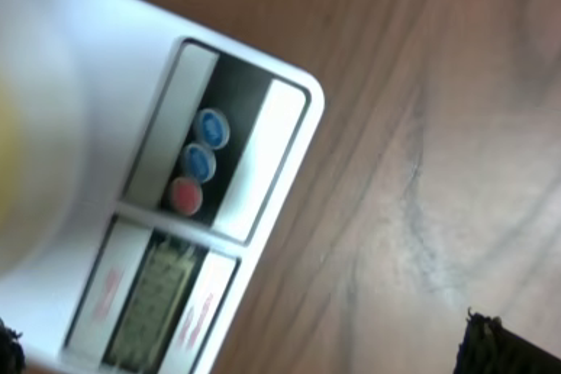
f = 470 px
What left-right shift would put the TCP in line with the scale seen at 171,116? 0.026 meters left
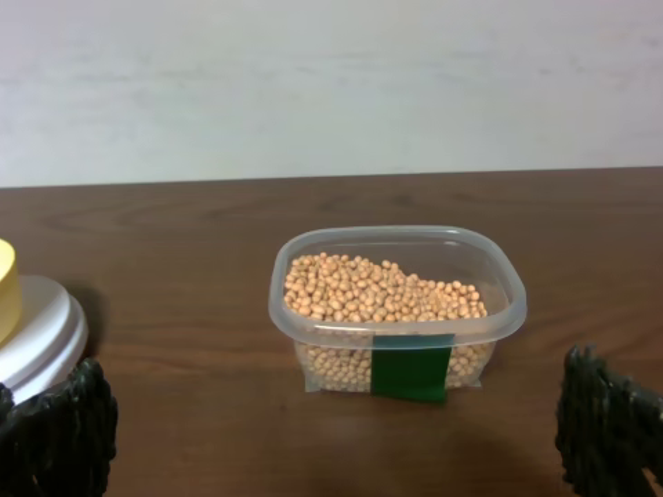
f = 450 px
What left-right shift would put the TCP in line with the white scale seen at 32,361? 0.189 meters left
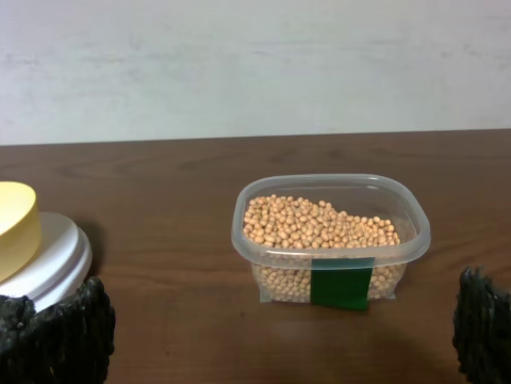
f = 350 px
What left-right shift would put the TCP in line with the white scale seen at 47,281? 0.189 meters left
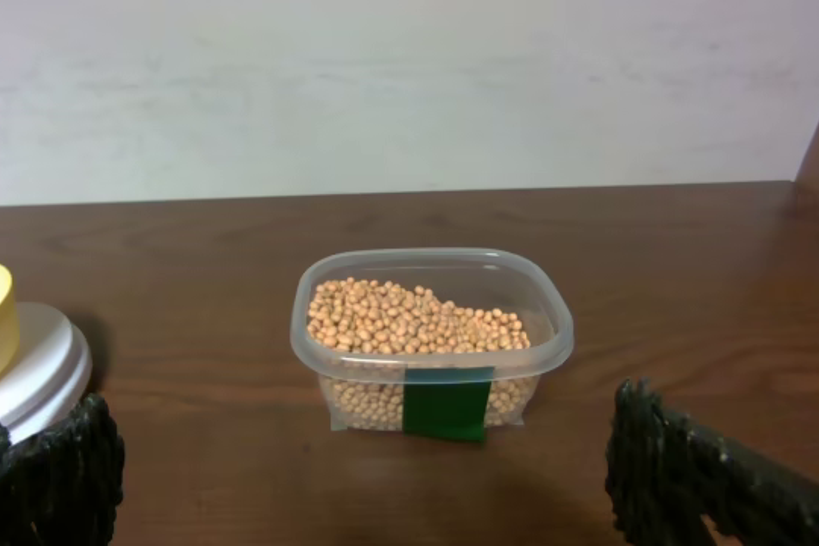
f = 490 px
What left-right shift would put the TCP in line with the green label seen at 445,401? 0.048 meters right
